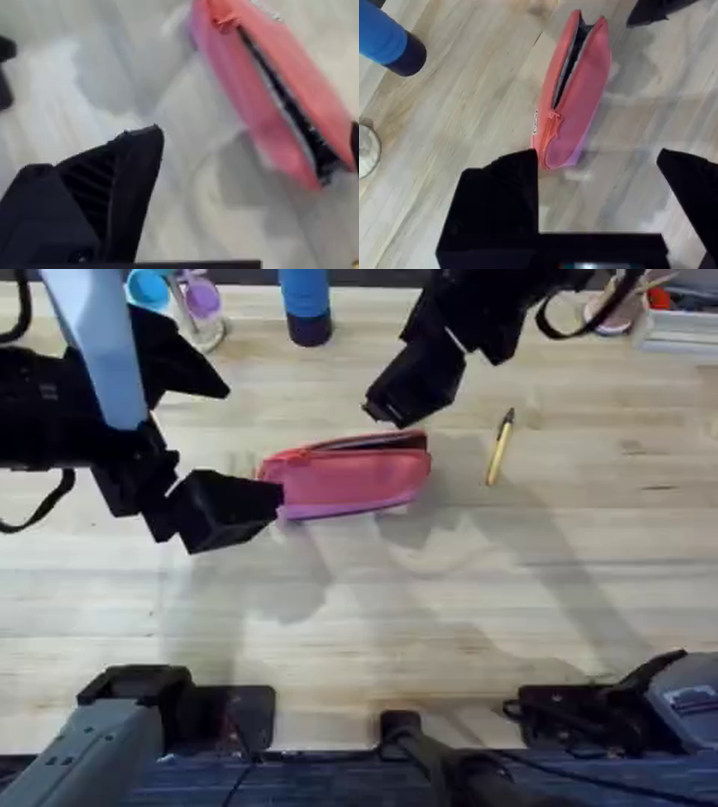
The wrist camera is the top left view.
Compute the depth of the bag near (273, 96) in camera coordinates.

~13.1 inches

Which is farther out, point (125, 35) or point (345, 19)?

Point (125, 35)

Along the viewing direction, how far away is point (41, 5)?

~19.1 inches

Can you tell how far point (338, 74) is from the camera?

~15.7 inches

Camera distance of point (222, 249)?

~17.6 inches

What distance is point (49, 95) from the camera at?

~19.2 inches

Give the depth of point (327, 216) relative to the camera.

~16.2 inches

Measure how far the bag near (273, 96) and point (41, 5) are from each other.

~11.7 inches

